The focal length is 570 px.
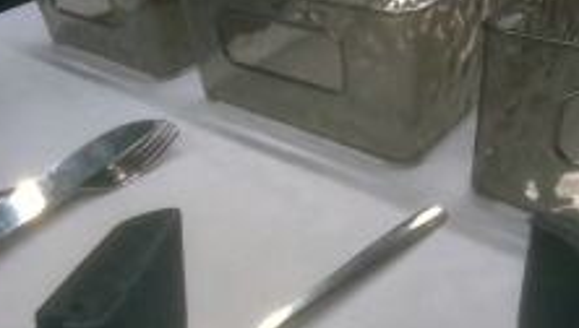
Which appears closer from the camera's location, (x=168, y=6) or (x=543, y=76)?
(x=543, y=76)

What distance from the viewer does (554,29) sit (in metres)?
0.267

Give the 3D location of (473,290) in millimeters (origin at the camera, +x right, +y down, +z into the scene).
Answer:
(68, 47, 206)

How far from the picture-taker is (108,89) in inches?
15.05

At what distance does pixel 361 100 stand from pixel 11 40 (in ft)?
1.141

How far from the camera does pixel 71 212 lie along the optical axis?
0.908ft

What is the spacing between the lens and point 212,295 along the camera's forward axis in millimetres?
220

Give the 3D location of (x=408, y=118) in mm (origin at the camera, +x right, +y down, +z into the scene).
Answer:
(54, -20, 257)

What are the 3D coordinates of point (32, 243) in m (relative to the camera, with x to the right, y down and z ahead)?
(-0.118, 0.037, 0.260)

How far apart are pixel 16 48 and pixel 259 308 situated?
14.14 inches

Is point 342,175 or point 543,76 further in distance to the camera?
point 342,175

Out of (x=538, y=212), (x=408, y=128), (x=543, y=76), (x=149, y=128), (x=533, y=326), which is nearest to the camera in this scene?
(x=533, y=326)

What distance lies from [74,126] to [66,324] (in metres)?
0.306

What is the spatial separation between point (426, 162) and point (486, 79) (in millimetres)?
66

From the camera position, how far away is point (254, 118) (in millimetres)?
329

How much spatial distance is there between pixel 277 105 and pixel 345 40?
0.070 metres

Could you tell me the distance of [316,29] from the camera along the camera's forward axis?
0.260 metres

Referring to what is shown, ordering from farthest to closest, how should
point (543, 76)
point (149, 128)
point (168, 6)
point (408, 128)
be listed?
point (168, 6) → point (149, 128) → point (408, 128) → point (543, 76)

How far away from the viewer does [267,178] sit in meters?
0.281

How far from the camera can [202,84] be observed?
373 mm

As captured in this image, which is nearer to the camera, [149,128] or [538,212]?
[538,212]

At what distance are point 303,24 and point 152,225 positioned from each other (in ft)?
0.631

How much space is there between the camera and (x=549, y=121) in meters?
0.206
